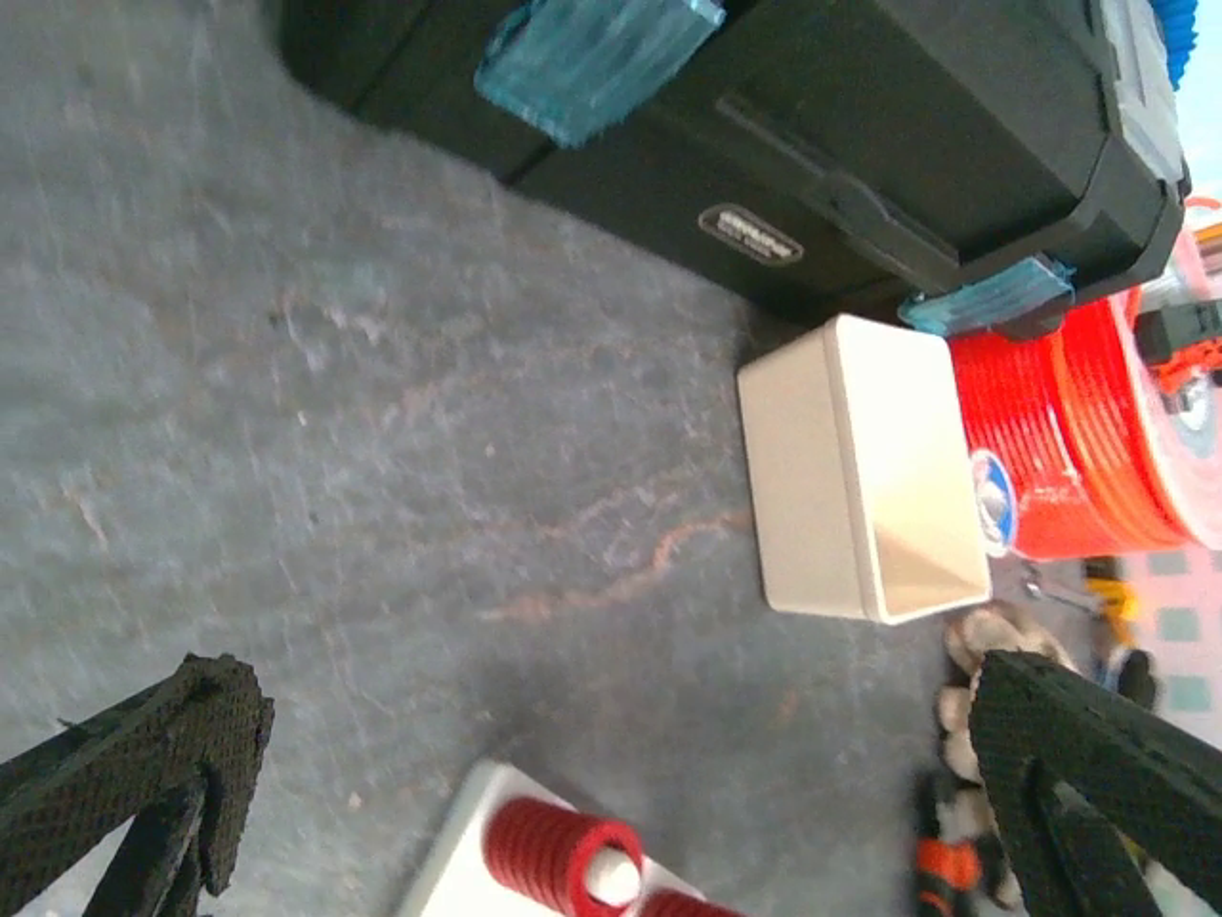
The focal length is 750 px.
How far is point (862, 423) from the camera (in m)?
0.360
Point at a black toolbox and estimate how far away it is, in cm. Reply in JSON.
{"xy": [863, 153], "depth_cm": 29.6}
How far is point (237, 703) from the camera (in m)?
0.091
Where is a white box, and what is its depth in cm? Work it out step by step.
Position in the image: (867, 524)
Endpoints: (831, 322), (884, 621)
Size in the image = √((884 − 831)² + (621 − 322)²) = 304 px
Physical size ≈ 14.1 cm
Distance from the camera = focal length × physical size / size in the image = 750 × 14.1 / 304 = 34.8 cm
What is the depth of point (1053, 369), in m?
0.482
